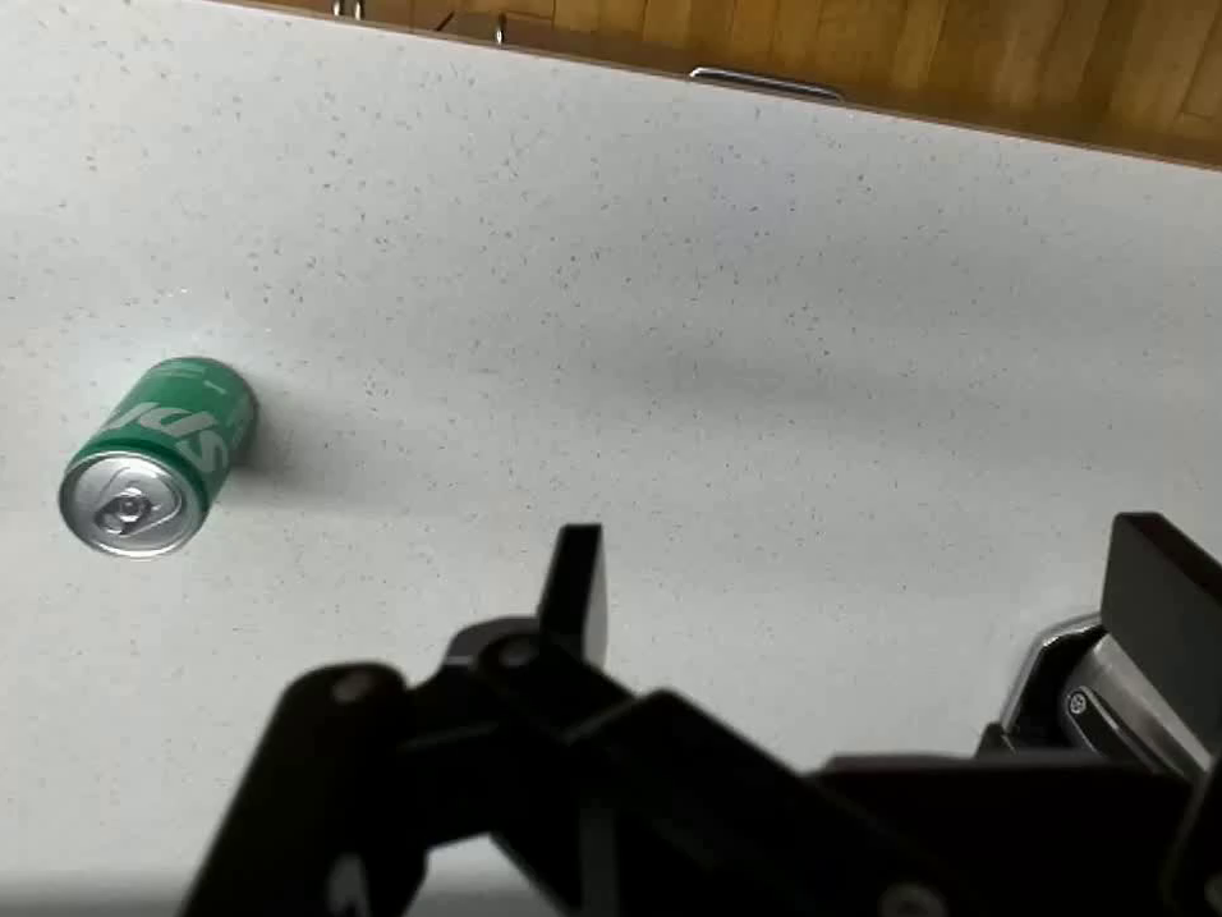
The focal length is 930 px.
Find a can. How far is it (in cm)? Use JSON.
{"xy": [146, 471], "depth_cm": 39.1}
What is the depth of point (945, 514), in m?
0.598
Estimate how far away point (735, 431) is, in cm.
54.5
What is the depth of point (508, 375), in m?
0.506
